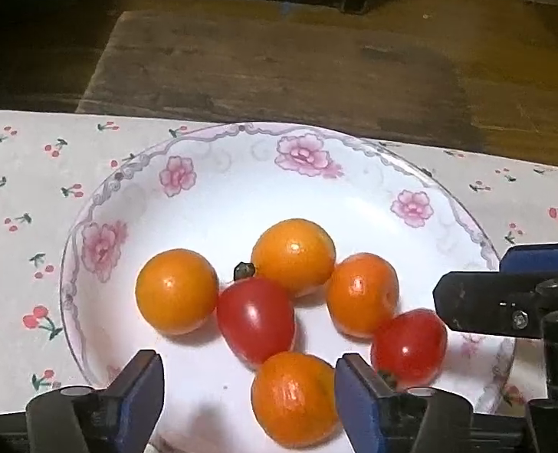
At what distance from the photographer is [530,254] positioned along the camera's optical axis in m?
0.188

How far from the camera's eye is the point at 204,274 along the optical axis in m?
0.215

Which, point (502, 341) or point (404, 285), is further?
point (404, 285)

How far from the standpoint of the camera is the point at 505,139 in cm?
82.8

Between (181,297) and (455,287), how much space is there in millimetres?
99

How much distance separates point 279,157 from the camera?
0.286 m

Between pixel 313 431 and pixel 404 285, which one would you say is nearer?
pixel 313 431

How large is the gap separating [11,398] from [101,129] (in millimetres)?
162

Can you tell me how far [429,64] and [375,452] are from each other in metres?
0.386

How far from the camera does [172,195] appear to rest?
26.4cm

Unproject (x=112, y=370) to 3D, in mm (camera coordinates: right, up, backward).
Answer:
(-59, -51, -192)

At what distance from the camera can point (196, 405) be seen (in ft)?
0.674

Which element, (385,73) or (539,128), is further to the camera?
(539,128)

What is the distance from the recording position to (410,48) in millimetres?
449

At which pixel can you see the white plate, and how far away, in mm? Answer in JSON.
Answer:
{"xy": [438, 207], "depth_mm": 268}

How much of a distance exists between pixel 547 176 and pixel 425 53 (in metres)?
0.169

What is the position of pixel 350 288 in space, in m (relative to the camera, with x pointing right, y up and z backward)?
(0.028, -0.024, -0.224)

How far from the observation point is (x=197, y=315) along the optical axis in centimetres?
21.2
